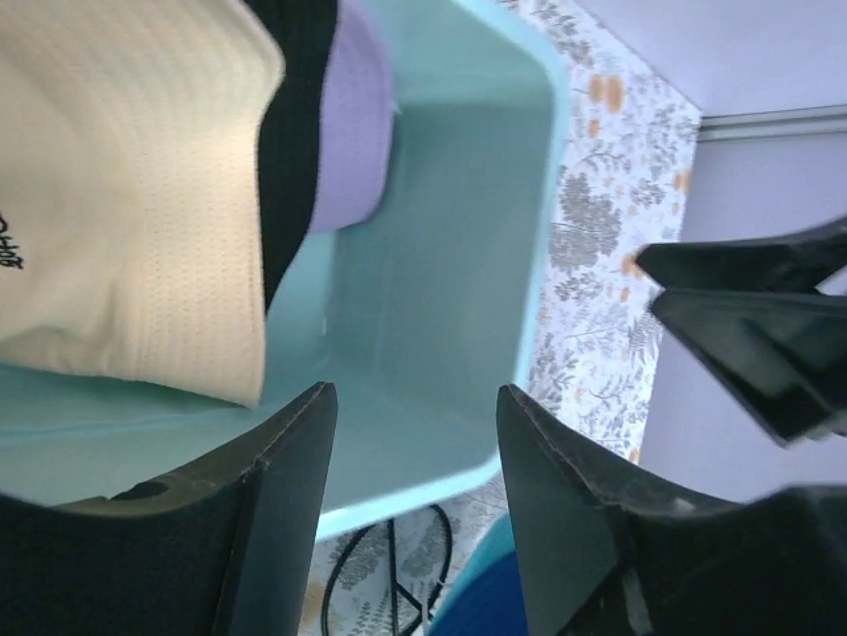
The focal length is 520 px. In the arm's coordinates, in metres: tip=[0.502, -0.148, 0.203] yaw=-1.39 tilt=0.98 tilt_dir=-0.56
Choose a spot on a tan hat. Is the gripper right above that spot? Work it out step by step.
Tan hat: pixel (134, 102)
Where the gripper would land: (208, 318)
Offset right in the image ≈ -0.024 m
Offset up in the image ≈ 0.094 m
Image right, in the arm's axes = (cos(yaw), sin(yaw)) = (cos(-1.39), sin(-1.39)) = (0.180, -0.984)
Image up, in the arm's axes = (-sin(yaw), cos(yaw)) = (0.984, 0.180)
Move = offset right × image right + offset up × image up = -0.024 × (0.180, -0.984) + 0.094 × (0.984, 0.180) = (0.088, 0.041) m
Goal = tip + move = (0.502, -0.148) + (0.088, 0.041) = (0.590, -0.107) m
Distance to move = √(0.088² + 0.041²) = 0.097 m
Lined up (within 0.02 m)? 0.097 ≥ 0.02, so no
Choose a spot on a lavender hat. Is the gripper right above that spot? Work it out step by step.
Lavender hat: pixel (357, 106)
Where the gripper would land: (208, 318)
Offset right in the image ≈ 0.081 m
Offset up in the image ≈ 0.103 m
Image right, in the arm's axes = (cos(yaw), sin(yaw)) = (cos(-1.39), sin(-1.39)) = (0.180, -0.984)
Image up, in the arm's axes = (-sin(yaw), cos(yaw)) = (0.984, 0.180)
Move = offset right × image right + offset up × image up = 0.081 × (0.180, -0.984) + 0.103 × (0.984, 0.180) = (0.116, -0.061) m
Goal = tip + move = (0.502, -0.148) + (0.116, -0.061) = (0.618, -0.209) m
Distance to move = √(0.116² + (-0.061)²) = 0.131 m
Lined up (within 0.02 m)? 0.131 ≥ 0.02, so no
